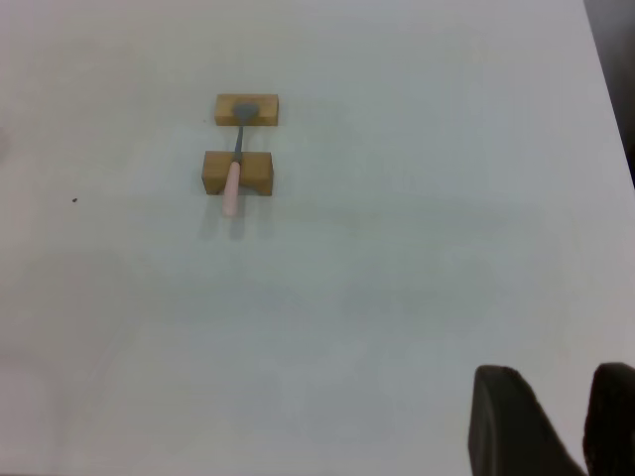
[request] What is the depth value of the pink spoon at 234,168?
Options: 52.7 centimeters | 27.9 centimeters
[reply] 52.7 centimeters
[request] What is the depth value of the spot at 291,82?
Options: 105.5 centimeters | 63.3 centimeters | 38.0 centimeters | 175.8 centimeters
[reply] 63.3 centimeters
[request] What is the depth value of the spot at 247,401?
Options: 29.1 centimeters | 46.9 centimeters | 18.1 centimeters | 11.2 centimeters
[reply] 46.9 centimeters
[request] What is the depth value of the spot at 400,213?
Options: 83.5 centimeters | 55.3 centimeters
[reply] 55.3 centimeters
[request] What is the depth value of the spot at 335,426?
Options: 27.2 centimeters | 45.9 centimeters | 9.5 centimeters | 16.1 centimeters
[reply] 45.9 centimeters
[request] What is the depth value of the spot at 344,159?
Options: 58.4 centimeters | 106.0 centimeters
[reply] 58.4 centimeters
